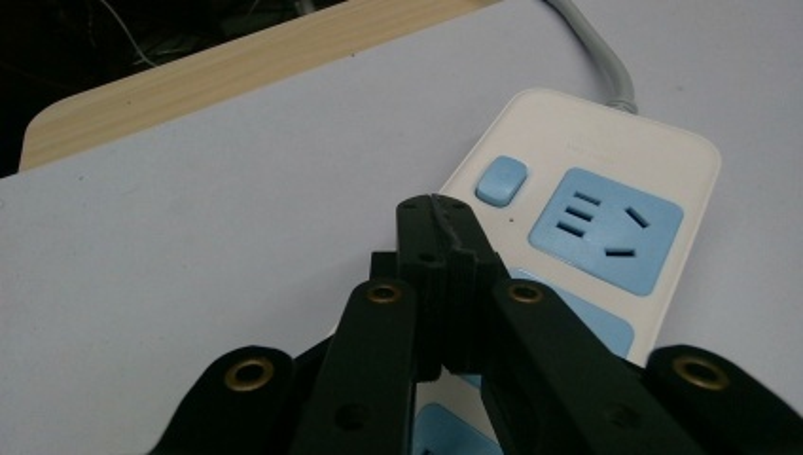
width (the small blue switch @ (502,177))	1.2 cm
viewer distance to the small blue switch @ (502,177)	12.9 cm
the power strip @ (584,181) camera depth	12.6 cm
